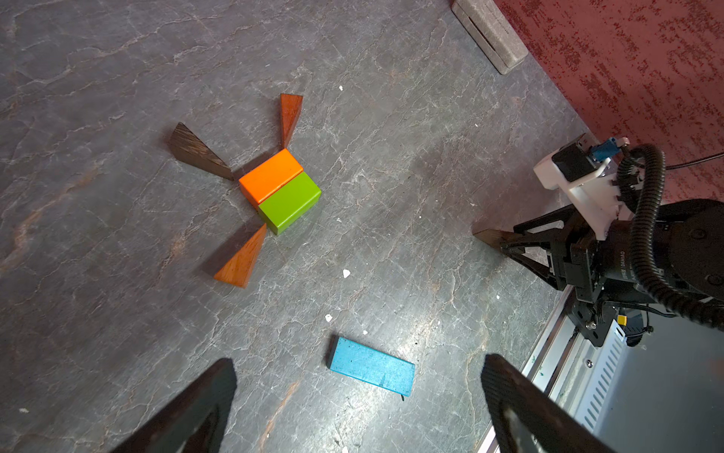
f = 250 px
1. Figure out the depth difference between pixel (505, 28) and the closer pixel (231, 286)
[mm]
220 millimetres
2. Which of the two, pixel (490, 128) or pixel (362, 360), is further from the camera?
Pixel (490, 128)
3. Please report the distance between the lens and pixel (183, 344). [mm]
227 millimetres
